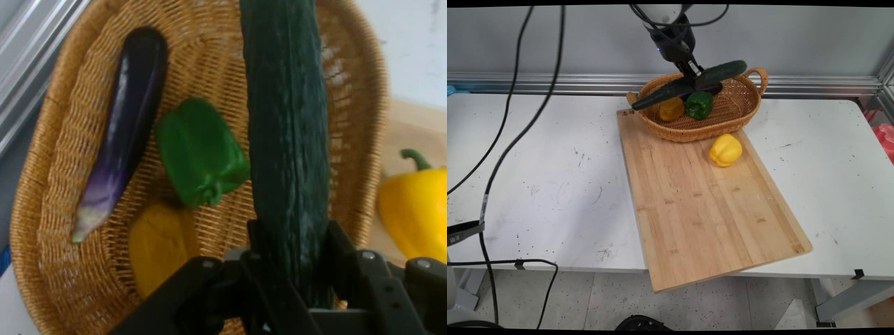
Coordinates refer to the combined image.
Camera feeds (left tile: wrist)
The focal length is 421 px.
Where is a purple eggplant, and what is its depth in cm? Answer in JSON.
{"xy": [122, 125], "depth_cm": 36.6}
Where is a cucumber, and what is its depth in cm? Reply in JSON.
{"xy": [286, 138], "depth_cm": 15.1}
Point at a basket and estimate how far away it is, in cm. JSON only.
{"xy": [56, 209], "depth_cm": 35.9}
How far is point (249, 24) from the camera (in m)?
0.163
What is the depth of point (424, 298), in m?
0.133
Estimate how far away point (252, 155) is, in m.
0.162
